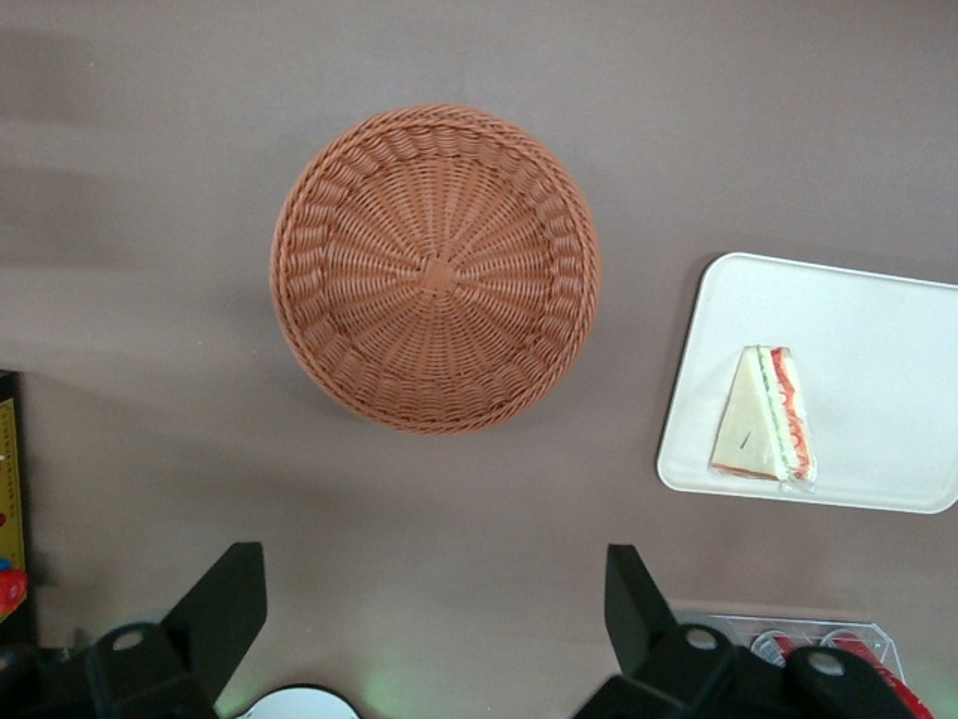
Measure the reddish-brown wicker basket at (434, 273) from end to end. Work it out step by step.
Physical span ≈ 29.0 cm
Endpoints: (271, 269), (599, 269)
Span in the image = 599 - 271 = 328 px
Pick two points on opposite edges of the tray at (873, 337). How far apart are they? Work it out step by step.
Physical span ≈ 27.1 cm
Endpoints: (805, 500), (827, 266)
Span in the image = sqrt((827 - 805)^2 + (500 - 266)^2) = 235 px
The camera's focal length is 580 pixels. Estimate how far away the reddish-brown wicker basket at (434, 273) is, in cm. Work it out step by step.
Distance from the camera = focal length * physical span / span in the image = 580 * 29.0 / 328 = 51.3 cm
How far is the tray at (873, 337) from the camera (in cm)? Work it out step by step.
Distance from the camera = focal length * physical span / span in the image = 580 * 27.1 / 235 = 66.9 cm
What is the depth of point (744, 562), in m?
0.696
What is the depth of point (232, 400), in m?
0.593
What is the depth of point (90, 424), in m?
0.589
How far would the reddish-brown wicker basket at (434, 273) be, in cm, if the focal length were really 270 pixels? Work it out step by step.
Distance from the camera = focal length * physical span / span in the image = 270 * 29.0 / 328 = 23.9 cm
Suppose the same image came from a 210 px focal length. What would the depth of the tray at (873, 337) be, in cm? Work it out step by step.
Distance from the camera = focal length * physical span / span in the image = 210 * 27.1 / 235 = 24.2 cm
